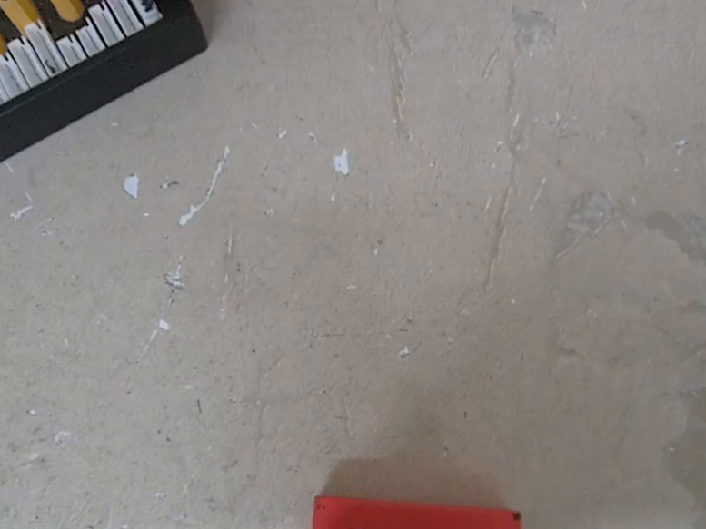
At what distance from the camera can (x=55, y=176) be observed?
0.734ft

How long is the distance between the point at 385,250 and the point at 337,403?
5.1 centimetres

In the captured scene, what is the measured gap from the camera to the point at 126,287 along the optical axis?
0.687 feet

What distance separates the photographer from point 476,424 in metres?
0.189

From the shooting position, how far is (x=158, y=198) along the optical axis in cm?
22.0

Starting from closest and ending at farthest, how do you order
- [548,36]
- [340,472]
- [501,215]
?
1. [340,472]
2. [501,215]
3. [548,36]

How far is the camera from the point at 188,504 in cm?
18.5

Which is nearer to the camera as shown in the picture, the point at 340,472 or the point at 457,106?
the point at 340,472

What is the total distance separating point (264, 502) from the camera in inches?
7.24

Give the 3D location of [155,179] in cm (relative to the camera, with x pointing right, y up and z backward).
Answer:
(-6.7, 2.5, -22.2)

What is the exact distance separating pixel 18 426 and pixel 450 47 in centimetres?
19.0

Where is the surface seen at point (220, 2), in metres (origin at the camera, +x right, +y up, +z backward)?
(-0.047, 0.088, -0.245)

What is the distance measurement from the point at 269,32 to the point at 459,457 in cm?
15.8

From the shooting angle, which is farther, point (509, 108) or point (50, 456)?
point (509, 108)

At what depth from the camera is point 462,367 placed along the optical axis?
0.196 metres

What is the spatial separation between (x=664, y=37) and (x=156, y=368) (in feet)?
0.697

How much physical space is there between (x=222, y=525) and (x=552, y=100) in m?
0.177

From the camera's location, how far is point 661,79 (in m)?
0.228

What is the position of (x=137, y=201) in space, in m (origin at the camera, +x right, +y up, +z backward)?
(-0.072, 0.018, -0.219)

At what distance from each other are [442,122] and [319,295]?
7.3cm

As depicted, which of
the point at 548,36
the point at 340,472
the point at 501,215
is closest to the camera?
the point at 340,472

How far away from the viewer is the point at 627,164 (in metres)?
0.217

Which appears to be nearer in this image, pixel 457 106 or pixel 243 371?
pixel 243 371
